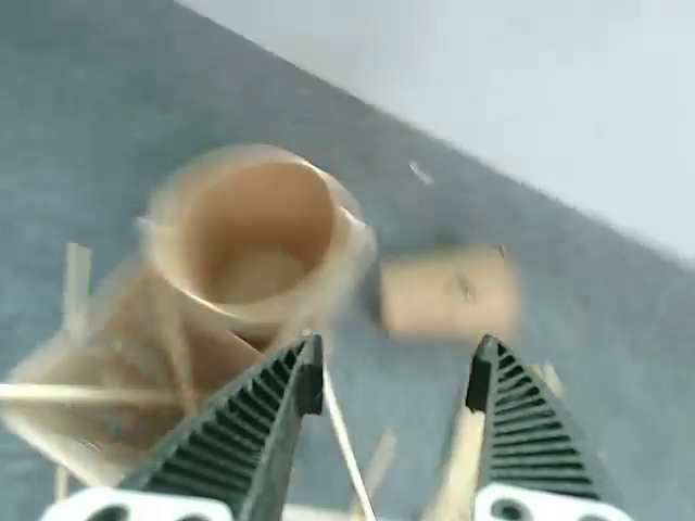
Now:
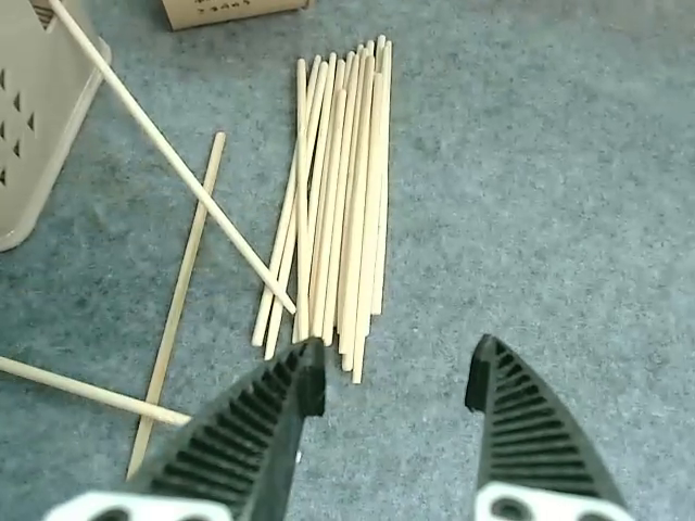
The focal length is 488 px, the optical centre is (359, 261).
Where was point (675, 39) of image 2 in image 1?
out of view
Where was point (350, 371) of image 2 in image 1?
out of view
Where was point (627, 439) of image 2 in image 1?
out of view
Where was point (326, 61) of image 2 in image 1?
hidden
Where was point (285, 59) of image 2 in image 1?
hidden
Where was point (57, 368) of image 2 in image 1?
out of view
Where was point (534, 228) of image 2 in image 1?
out of view
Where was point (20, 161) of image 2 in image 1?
hidden
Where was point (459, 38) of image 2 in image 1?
[639, 407]
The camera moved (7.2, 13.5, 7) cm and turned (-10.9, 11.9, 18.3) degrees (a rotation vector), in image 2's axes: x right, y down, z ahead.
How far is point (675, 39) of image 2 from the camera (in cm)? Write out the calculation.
Same point in image 1: out of view, so can't triangulate
Estimated depth ~ 39.4 cm
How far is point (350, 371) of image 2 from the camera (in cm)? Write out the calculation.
Same point in image 1: out of view, so can't triangulate
Estimated depth ~ 25.7 cm
